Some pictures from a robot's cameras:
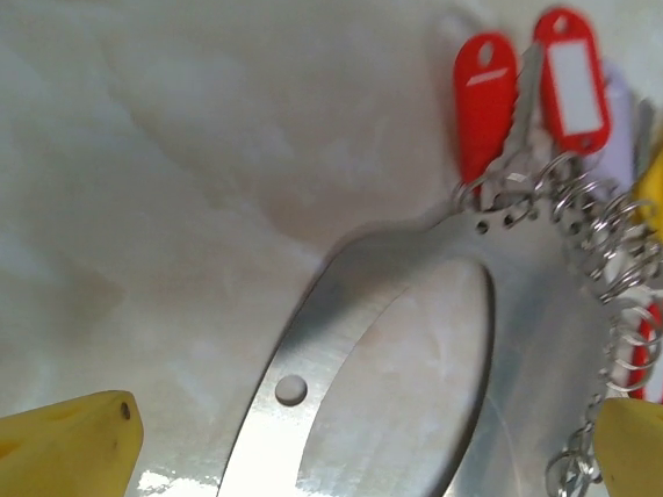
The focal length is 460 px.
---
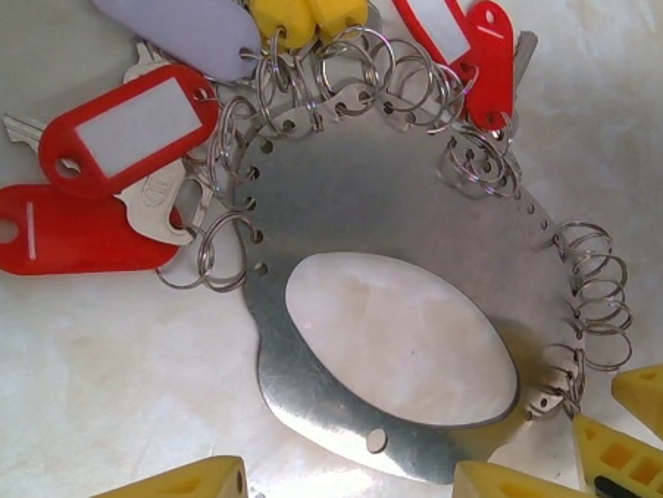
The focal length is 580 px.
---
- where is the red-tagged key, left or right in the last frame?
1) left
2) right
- 1) left
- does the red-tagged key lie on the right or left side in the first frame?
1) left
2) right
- 2) right
